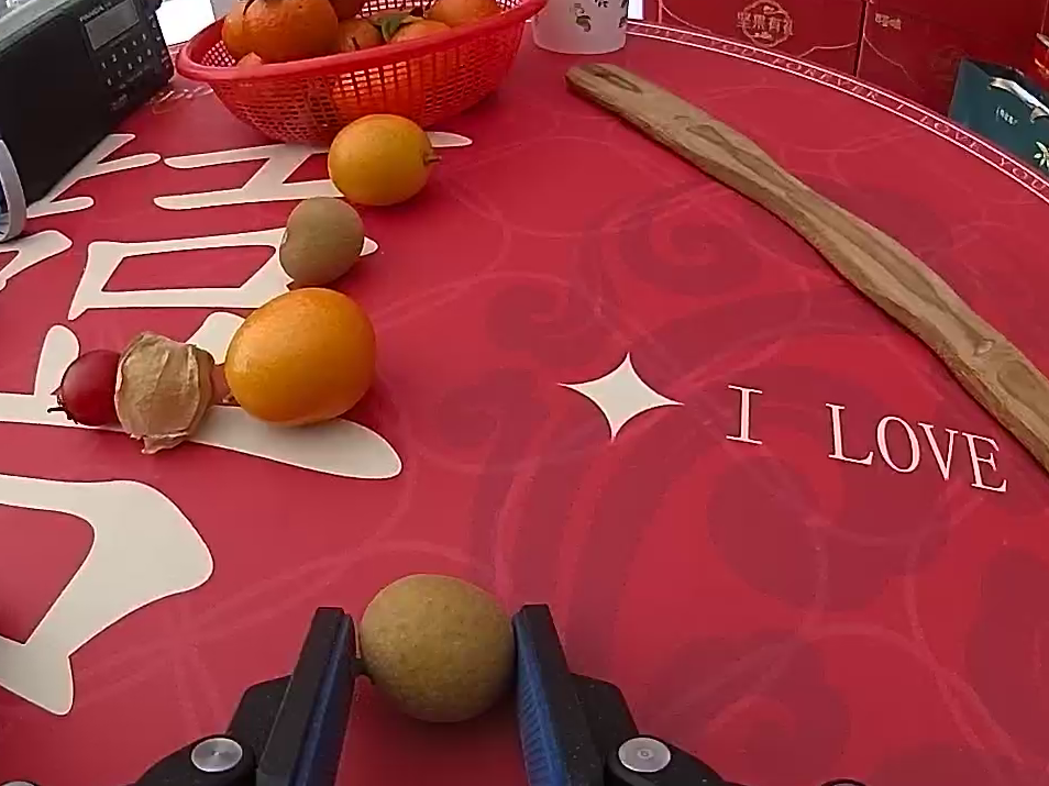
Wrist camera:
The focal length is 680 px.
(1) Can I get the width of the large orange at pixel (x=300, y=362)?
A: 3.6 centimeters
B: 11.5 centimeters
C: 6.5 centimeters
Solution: A: 3.6 centimeters
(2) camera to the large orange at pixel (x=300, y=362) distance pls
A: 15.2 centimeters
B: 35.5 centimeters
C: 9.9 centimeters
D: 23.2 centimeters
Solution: A: 15.2 centimeters
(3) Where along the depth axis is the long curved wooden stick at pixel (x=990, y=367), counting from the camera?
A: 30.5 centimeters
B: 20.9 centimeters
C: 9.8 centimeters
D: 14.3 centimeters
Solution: D: 14.3 centimeters
